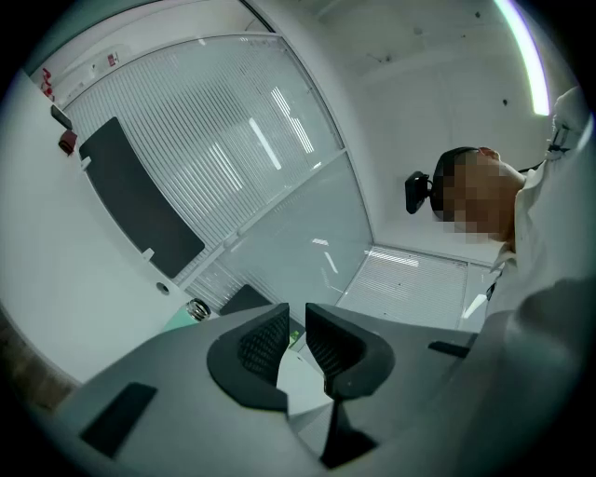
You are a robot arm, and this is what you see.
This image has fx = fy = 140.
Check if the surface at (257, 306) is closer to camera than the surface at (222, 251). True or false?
false
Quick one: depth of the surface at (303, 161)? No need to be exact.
37 inches
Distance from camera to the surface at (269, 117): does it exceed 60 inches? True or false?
false
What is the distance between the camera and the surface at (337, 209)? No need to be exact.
48 inches
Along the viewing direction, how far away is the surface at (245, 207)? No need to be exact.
29 inches
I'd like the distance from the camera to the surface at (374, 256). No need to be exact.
66 inches
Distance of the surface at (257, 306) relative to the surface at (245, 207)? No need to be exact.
24 inches
